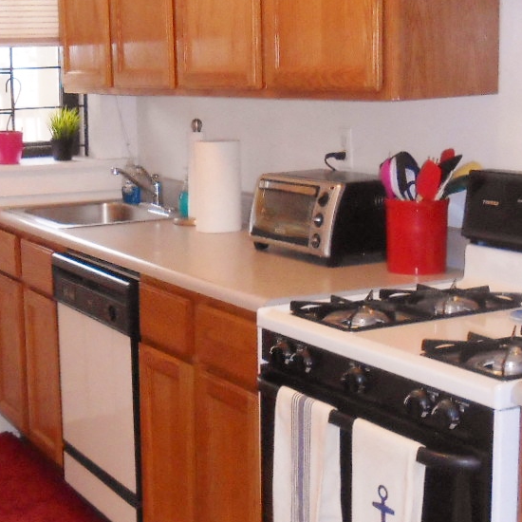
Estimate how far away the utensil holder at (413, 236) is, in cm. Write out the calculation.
Edges: (420, 200), (420, 275)
True size ≈ 18.8 cm
Size in pixels = 275 - 200 = 75 px
Focal length ≈ 1140 px
Distance = focal length · true size / size in pixels = 1140 · 18.8 / 75 = 285.8 cm
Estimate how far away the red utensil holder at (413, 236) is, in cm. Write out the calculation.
Edges: (417, 201), (417, 274)
True size ≈ 18.5 cm
Size in pixels = 274 - 201 = 73 px
Distance = focal length · true size / size in pixels = 1140 · 18.5 / 73 = 288.9 cm
